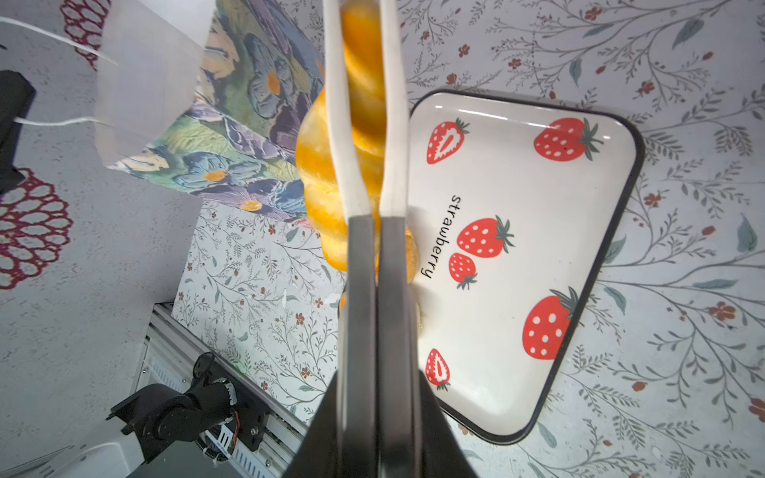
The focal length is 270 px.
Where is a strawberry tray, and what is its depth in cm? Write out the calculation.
Location: (524, 173)
Edges: (484, 438), (531, 103)
Size in the image = √((531 − 484)² + (438 − 103)²) = 338 px
True size ≈ 36.4 cm
Distance = focal length × true size ÷ size in the image = 270 × 36.4 ÷ 338 = 29.1 cm
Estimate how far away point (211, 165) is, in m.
0.224
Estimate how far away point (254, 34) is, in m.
0.207
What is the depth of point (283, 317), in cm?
45.8
